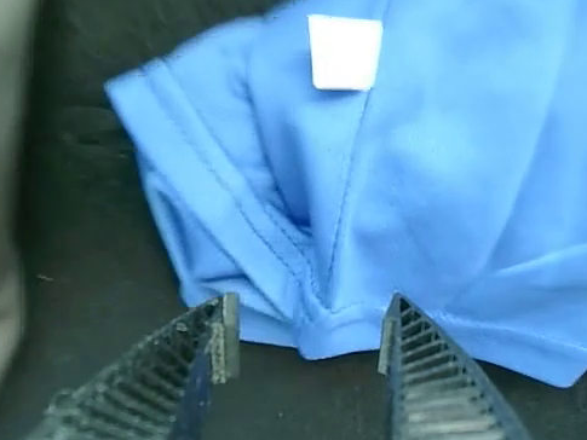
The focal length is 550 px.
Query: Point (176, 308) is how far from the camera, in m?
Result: 0.200
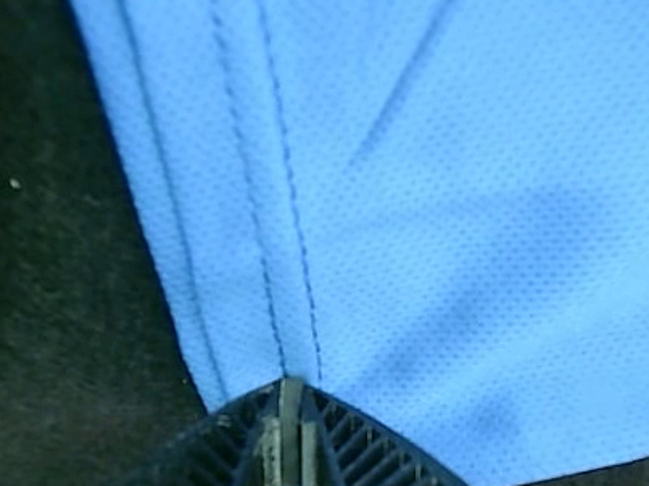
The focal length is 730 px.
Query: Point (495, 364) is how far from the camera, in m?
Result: 0.136
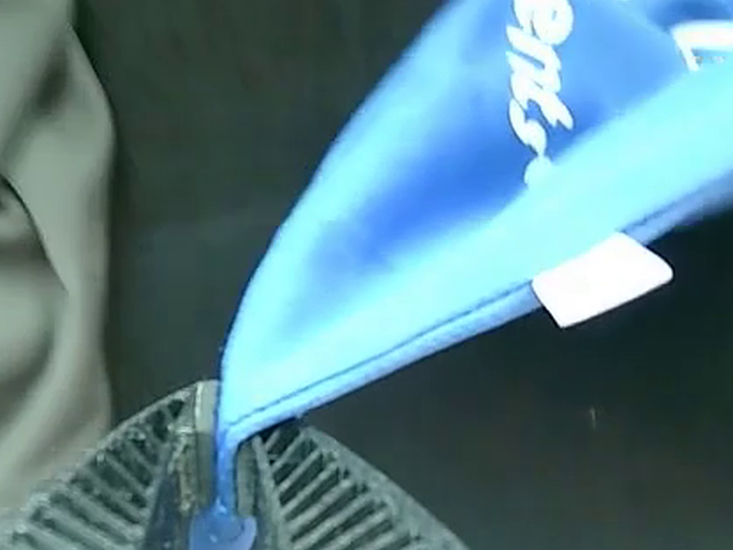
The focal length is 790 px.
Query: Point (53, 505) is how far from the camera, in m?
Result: 0.096
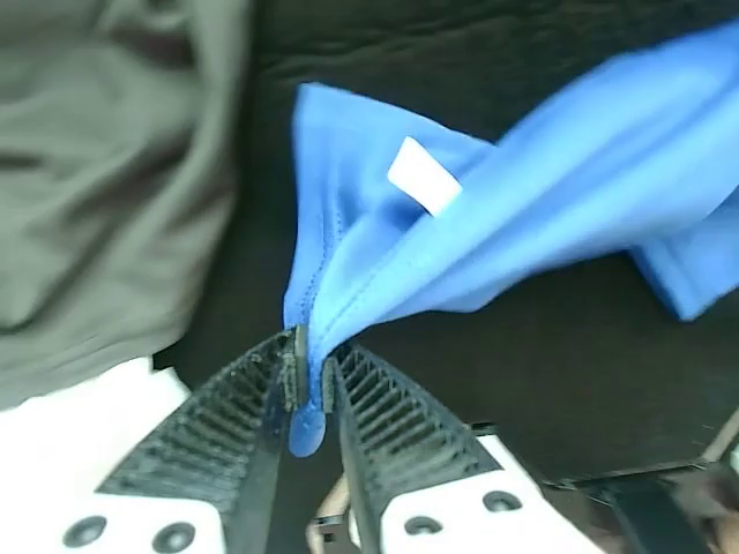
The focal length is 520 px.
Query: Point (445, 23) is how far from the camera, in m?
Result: 0.259
